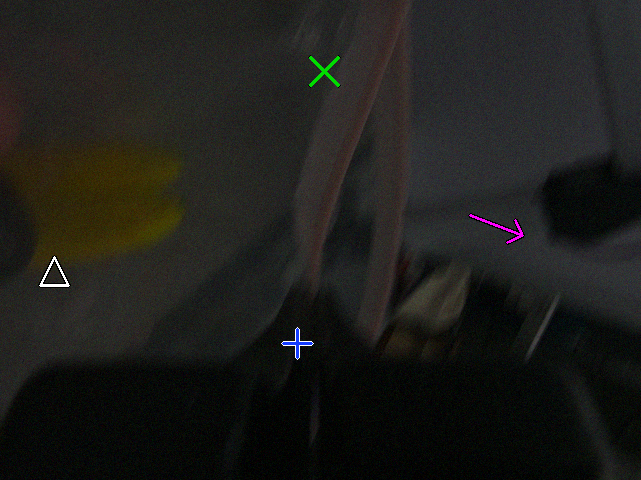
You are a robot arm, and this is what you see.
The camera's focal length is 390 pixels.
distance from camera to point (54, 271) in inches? 12.3
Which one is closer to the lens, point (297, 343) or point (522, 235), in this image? point (297, 343)
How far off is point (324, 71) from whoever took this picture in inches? 21.0
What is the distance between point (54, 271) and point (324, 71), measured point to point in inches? 15.8
